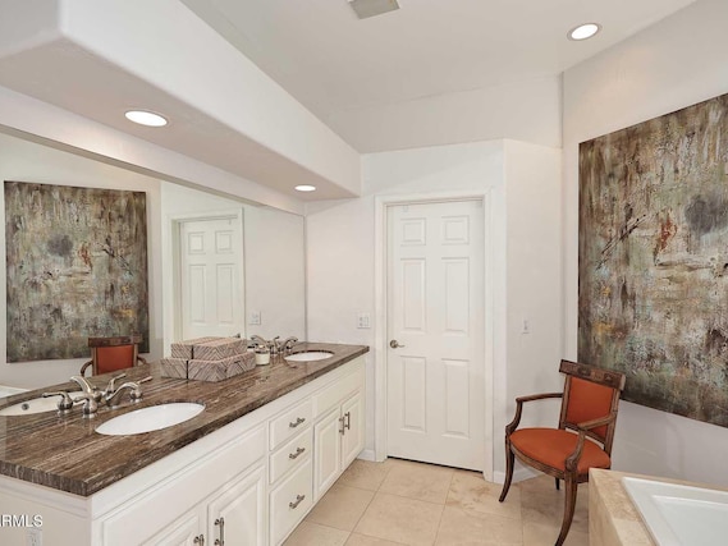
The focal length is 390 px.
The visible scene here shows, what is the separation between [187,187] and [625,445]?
10.2ft

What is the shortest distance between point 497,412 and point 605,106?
224cm

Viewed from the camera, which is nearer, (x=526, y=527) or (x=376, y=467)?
(x=526, y=527)

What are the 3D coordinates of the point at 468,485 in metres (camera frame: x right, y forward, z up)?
(0.74, 2.76, -1.50)

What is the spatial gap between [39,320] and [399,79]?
8.97 ft

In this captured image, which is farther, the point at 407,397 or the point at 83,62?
the point at 407,397

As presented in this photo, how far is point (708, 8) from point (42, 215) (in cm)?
335

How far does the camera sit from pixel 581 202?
2.76 metres

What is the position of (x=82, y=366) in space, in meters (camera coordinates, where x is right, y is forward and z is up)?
(-1.18, 1.62, -0.39)

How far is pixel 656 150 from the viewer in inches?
90.4

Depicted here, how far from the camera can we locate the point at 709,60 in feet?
6.81

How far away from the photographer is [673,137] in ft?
7.25

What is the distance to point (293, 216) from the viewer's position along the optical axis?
10.4 feet

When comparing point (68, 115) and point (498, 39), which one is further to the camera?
point (498, 39)

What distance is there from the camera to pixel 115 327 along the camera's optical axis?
5.82ft

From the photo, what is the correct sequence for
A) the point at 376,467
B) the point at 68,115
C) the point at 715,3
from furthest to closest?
the point at 376,467
the point at 715,3
the point at 68,115

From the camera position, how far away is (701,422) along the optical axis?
2098 mm

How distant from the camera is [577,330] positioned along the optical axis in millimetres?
2802

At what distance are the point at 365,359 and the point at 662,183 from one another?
2262mm

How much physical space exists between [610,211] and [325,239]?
207 cm

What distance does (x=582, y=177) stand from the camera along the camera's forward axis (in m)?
2.76

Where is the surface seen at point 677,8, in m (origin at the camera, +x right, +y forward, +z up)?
(1.76, 2.21, 1.49)

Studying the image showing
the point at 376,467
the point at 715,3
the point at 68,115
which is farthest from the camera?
the point at 376,467
